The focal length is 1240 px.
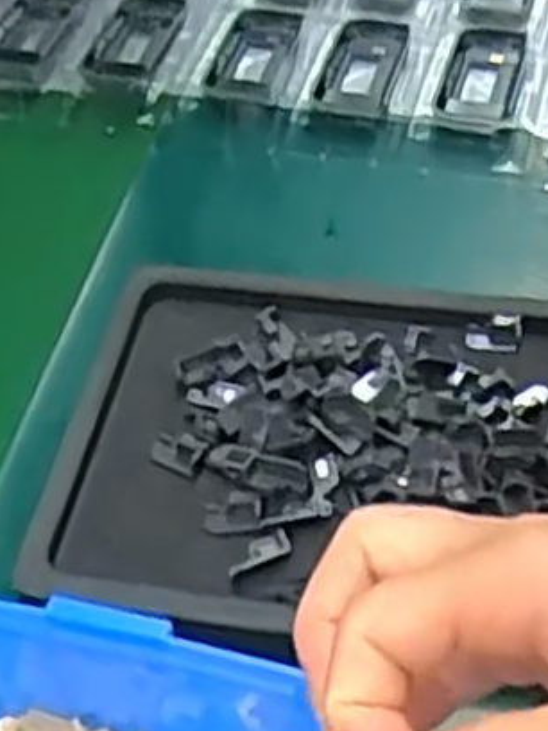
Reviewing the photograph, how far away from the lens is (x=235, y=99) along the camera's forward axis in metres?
0.61

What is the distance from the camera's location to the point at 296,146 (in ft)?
1.93

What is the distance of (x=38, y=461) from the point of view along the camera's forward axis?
492 mm

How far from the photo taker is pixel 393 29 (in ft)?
2.08

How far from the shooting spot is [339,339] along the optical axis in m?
0.49

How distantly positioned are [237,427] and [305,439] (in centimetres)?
3.0

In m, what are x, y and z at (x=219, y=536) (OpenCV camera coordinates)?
(-0.019, 0.060, 0.445)

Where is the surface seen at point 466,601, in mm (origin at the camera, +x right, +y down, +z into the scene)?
(39, 47, 249)

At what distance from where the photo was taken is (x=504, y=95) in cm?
59.0

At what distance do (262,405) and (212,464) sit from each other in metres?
0.03

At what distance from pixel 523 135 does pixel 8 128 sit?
256 millimetres

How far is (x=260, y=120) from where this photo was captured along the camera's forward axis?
60.1cm

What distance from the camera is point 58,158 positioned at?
0.61 m

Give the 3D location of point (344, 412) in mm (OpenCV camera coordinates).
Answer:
(26, 17, 455)

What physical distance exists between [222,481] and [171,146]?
202mm

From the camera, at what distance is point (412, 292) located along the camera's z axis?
498 mm

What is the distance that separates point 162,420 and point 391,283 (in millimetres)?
112

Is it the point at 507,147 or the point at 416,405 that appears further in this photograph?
the point at 507,147

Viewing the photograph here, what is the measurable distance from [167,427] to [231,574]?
0.229 feet
